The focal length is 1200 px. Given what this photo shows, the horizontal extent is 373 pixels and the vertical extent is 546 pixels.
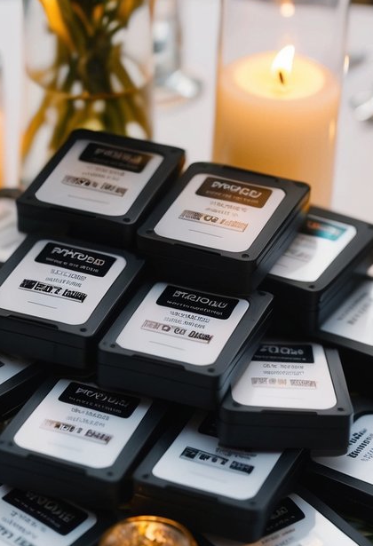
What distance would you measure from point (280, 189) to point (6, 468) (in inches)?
14.2

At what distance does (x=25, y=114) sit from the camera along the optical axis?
1.23 m

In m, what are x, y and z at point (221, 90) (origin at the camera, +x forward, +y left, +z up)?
(1.20, -0.04, 0.18)

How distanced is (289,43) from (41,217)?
0.35 metres

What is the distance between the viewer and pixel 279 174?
3.93ft

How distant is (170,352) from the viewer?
0.93 m

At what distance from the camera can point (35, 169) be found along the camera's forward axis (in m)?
1.24

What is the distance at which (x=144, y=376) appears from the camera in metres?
0.93

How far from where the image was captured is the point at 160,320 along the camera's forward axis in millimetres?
972

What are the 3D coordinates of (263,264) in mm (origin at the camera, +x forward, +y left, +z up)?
(1002, -64, 7)

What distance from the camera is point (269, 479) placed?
2.92 ft

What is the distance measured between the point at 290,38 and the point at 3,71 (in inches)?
16.1

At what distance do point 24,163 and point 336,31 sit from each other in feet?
1.13

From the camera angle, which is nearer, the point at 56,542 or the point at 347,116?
the point at 56,542

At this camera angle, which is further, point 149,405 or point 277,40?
point 277,40

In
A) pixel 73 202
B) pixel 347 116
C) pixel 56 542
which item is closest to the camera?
pixel 56 542

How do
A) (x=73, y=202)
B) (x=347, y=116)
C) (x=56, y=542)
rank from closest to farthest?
1. (x=56, y=542)
2. (x=73, y=202)
3. (x=347, y=116)

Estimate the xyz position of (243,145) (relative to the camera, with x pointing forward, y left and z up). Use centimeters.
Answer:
(119, -6, 13)

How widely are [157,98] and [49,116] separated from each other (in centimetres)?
31

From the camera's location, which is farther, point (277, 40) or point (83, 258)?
point (277, 40)

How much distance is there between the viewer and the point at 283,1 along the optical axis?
3.75 feet

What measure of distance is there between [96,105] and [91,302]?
0.29 m

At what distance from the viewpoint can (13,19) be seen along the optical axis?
166 centimetres
